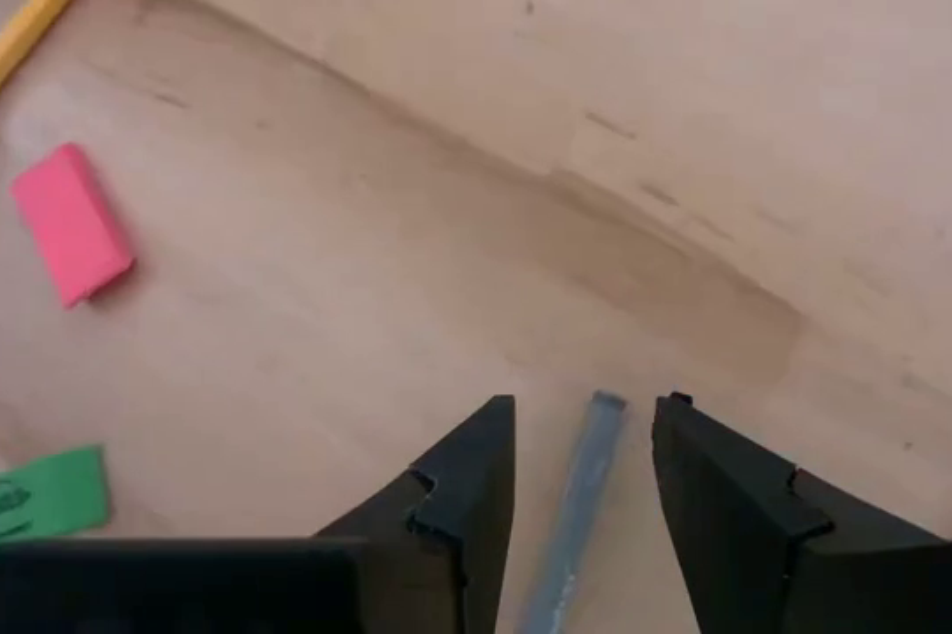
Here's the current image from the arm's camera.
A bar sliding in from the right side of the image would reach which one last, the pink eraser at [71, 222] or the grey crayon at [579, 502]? the pink eraser
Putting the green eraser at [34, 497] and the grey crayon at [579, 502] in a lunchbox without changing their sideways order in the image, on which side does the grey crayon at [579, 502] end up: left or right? right
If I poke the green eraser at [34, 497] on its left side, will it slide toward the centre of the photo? yes
